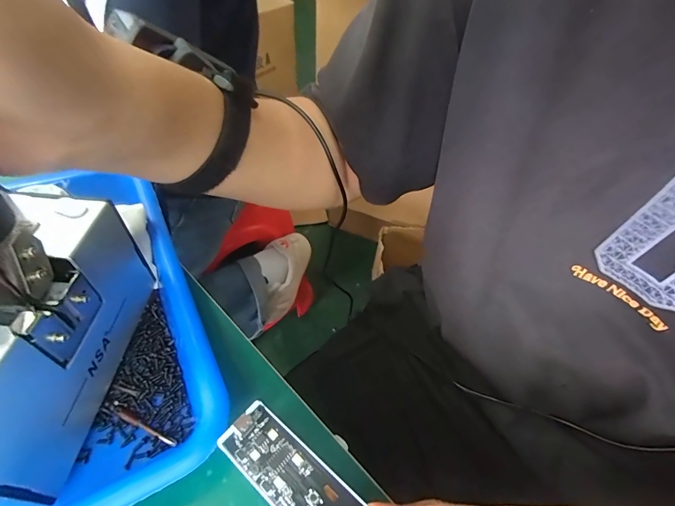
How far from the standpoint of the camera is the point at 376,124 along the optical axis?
26.4cm

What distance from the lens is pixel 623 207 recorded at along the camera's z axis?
0.21 meters

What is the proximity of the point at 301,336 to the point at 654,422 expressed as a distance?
0.88 m

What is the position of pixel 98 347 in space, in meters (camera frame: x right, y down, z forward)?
(-0.125, 0.049, 0.185)

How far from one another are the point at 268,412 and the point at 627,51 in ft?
0.80

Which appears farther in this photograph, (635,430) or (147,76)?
(635,430)

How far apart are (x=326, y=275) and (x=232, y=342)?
0.92 meters

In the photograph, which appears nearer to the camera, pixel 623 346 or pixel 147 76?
pixel 147 76

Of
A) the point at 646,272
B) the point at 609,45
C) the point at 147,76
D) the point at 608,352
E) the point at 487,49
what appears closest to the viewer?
the point at 147,76

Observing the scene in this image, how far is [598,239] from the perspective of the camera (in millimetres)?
228

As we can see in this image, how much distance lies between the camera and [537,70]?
18.5 cm

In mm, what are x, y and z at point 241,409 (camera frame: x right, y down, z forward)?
(-54, 88, 198)

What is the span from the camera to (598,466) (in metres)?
0.28

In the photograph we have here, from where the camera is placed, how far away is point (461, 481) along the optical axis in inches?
11.88

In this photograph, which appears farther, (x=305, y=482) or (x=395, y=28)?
(x=395, y=28)

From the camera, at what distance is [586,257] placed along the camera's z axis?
239 mm

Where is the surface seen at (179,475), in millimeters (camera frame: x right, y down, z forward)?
(-71, 100, 159)

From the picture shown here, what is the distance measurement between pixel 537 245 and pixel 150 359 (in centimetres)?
26.2

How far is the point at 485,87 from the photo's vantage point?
200 mm

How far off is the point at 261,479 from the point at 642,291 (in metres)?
0.25

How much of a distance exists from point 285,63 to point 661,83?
229.6 centimetres

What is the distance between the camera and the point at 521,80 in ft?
0.62

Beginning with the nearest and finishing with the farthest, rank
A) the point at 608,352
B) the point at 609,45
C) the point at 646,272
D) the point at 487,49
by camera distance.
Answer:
the point at 609,45
the point at 487,49
the point at 646,272
the point at 608,352
